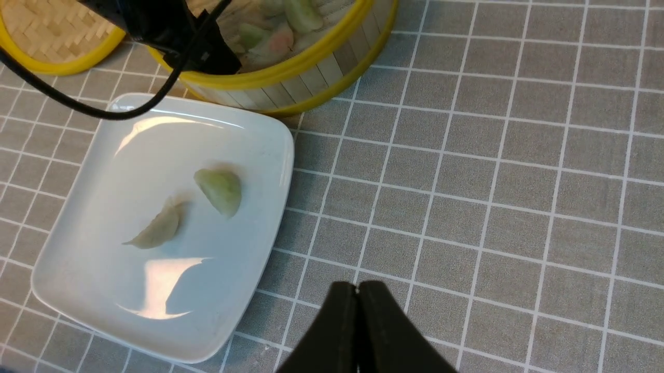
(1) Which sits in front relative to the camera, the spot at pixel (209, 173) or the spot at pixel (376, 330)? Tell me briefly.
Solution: The spot at pixel (376, 330).
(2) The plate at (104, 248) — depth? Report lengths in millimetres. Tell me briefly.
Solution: 474 millimetres from the camera.
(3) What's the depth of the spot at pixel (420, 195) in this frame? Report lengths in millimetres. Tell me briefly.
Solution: Its depth is about 408 millimetres.
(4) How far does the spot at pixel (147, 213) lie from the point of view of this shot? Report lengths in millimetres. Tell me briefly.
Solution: 473 millimetres from the camera.
